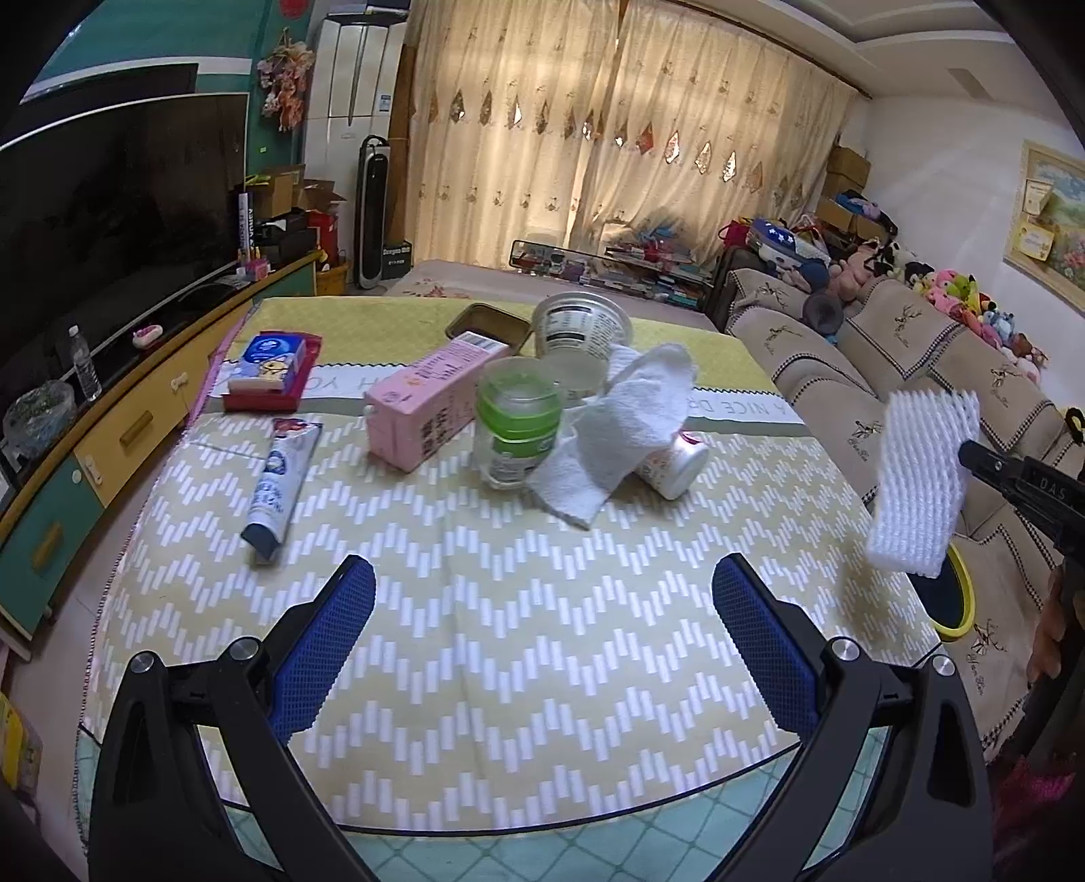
How is the green-lidded jar positioned relative to the camera? Give its x, y, z in inches, where the axes are x right, y down, z forward. Answer: (-0.5, -0.9, 9.3)
